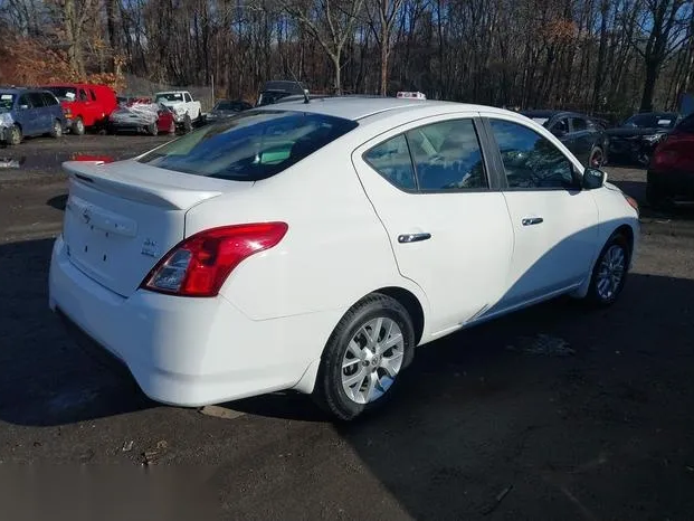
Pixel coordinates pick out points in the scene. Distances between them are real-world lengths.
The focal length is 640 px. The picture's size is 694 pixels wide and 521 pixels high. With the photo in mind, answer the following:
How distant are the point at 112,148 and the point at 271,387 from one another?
1902 cm

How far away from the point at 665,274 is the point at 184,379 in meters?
5.50

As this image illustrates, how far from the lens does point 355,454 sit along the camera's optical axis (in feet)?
10.3

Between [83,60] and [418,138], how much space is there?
38.5m

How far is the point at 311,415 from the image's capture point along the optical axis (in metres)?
3.50

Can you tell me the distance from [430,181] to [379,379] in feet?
3.72

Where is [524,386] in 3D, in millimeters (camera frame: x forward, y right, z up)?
(3917, 1085, -767)

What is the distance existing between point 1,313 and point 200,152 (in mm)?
2375

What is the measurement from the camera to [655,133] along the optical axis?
17.4 metres

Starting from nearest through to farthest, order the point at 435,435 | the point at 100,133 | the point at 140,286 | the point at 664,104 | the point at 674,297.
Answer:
1. the point at 140,286
2. the point at 435,435
3. the point at 674,297
4. the point at 100,133
5. the point at 664,104

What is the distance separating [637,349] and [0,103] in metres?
19.4

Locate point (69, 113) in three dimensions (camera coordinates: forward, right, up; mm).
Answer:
(23272, -10060, 5334)

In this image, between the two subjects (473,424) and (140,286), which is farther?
(473,424)

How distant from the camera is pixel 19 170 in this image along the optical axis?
45.7 ft

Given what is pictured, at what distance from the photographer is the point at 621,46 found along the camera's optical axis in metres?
41.5

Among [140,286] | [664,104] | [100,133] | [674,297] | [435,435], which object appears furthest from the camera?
[664,104]

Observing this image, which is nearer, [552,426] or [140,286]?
[140,286]

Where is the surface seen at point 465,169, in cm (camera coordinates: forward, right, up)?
(384, 71, 55)

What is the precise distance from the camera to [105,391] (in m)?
3.69

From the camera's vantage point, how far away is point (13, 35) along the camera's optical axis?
41480mm

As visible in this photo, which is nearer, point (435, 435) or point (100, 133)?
point (435, 435)

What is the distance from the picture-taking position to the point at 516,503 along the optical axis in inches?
110

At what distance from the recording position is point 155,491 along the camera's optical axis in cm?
286
